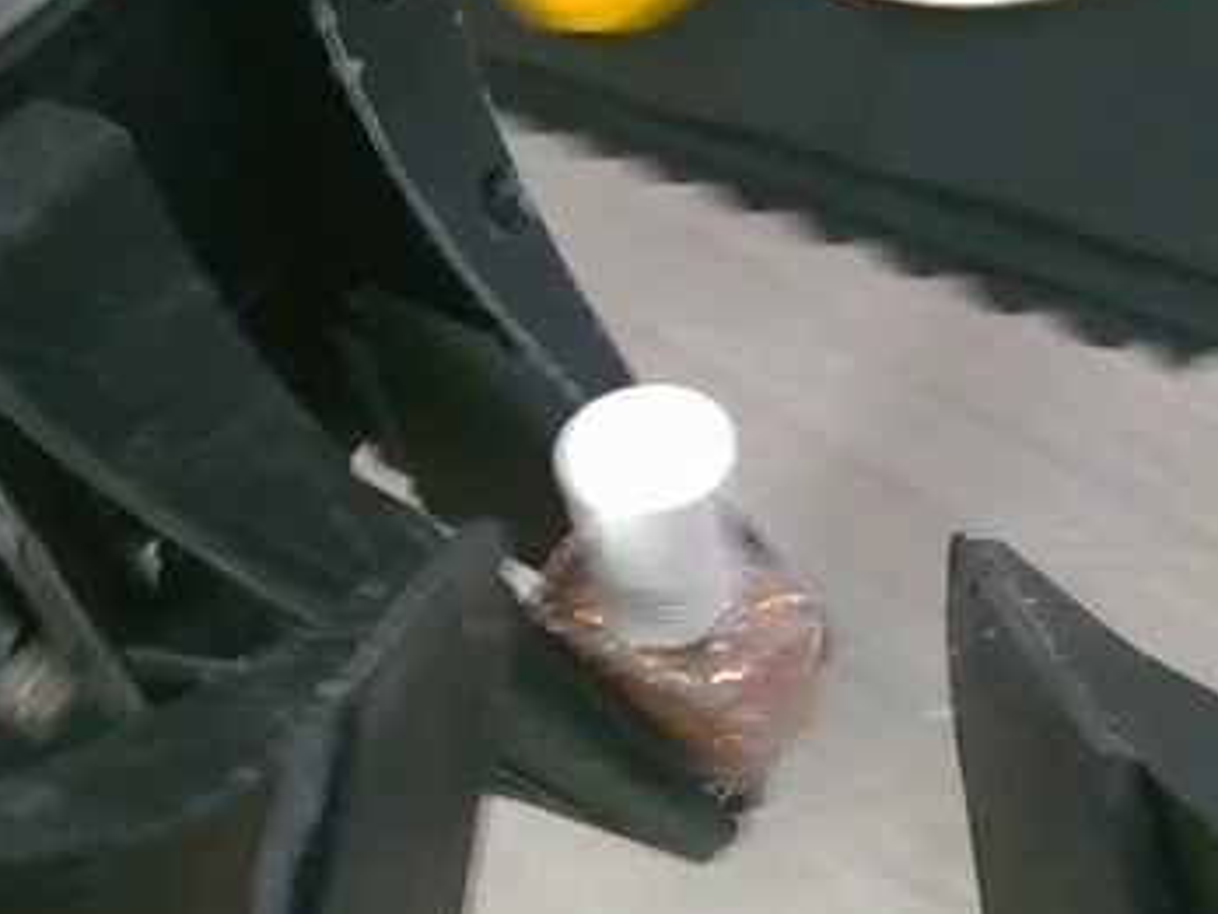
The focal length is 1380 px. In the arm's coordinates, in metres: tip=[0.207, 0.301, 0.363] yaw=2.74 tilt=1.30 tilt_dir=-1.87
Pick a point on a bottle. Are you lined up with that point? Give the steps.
Bottle: at (666, 597)
Going straight down, the gripper lands at: (721, 566)
Offset right in the picture ≈ -0.007 m
Offset up in the picture ≈ -0.002 m
Picture right, in the arm's axes = (cos(yaw), sin(yaw)) = (cos(2.74), sin(2.74)) = (-0.920, 0.391)
Picture up, in the arm's axes = (-sin(yaw), cos(yaw)) = (-0.391, -0.920)
Move = offset right * picture right + offset up * picture up = -0.007 * (-0.920, 0.391) + (-0.002) * (-0.391, -0.920) = (0.007, -0.001) m
Target = tip + move = (0.207, 0.301) + (0.007, -0.001) = (0.214, 0.300) m
Length of the move = sqrt(0.007^2 + (-0.001)^2) = 0.007 m
Lined up (within 0.02 m)? 0.007 < 0.02, so yes
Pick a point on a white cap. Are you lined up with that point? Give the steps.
White cap: at (645, 457)
Going straight down, the gripper lands at: (721, 566)
Offset right in the picture ≈ -0.004 m
Offset up in the picture ≈ 0.009 m
Picture right, in the arm's axes = (cos(yaw), sin(yaw)) = (cos(2.74), sin(2.74)) = (-0.920, 0.391)
Picture up, in the arm's axes = (-sin(yaw), cos(yaw)) = (-0.391, -0.920)
Move = offset right * picture right + offset up * picture up = -0.004 * (-0.920, 0.391) + 0.009 * (-0.391, -0.920) = (0.000, -0.010) m
Target = tip + move = (0.207, 0.301) + (0.000, -0.010) = (0.207, 0.291) m
Length of the move = sqrt(0.000^2 + (-0.010)^2) = 0.010 m
Lined up (within 0.02 m)? 0.010 < 0.02, so yes
